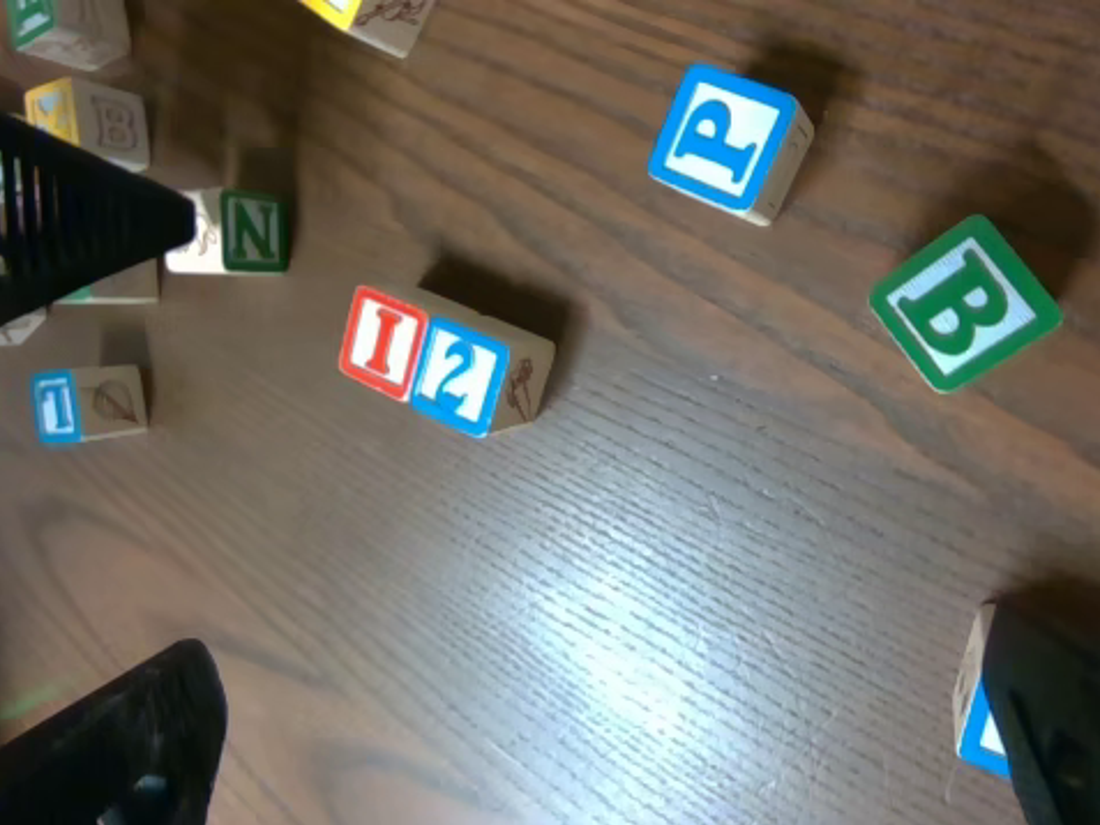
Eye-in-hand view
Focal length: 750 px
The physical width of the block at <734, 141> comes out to 3.6cm.
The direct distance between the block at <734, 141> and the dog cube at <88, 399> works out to 28.3cm.
